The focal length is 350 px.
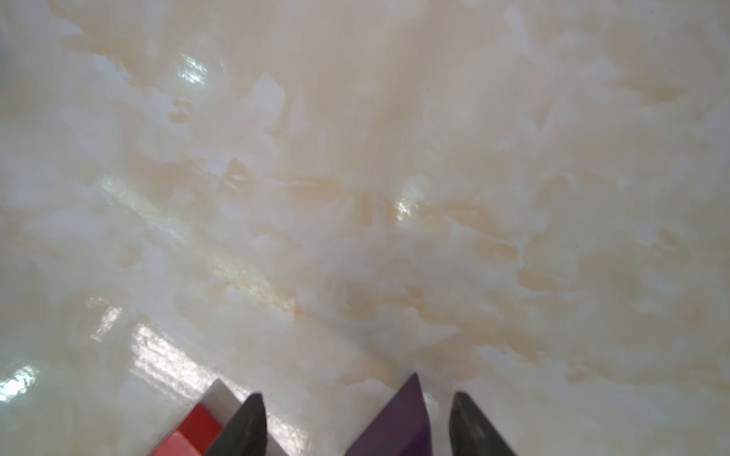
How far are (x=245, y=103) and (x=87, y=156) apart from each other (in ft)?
0.199

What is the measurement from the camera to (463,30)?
0.387ft

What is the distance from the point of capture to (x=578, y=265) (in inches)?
4.89

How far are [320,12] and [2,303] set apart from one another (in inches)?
6.08

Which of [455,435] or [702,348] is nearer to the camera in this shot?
[455,435]

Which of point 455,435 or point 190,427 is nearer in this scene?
point 455,435

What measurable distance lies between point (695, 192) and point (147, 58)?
0.195 metres

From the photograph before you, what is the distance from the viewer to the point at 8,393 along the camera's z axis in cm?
13.1

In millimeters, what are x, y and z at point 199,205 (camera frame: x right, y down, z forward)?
(-60, -8, 124)

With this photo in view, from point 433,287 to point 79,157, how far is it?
135mm

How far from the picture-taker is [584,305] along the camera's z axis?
125 millimetres

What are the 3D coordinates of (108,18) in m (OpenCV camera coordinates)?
(-0.091, -0.069, 0.119)

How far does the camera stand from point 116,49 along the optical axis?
0.392 ft

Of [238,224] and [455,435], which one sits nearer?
[455,435]

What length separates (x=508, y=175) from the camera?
0.122 meters

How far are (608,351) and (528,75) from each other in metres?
0.095

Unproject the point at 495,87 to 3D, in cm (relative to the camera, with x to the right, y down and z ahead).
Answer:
(4.5, -4.5, 11.9)

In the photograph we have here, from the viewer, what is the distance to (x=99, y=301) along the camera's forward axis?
0.418 feet

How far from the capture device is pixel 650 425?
0.129 m

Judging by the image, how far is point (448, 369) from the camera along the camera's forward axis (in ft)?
0.420

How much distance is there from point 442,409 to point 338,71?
11.9 centimetres
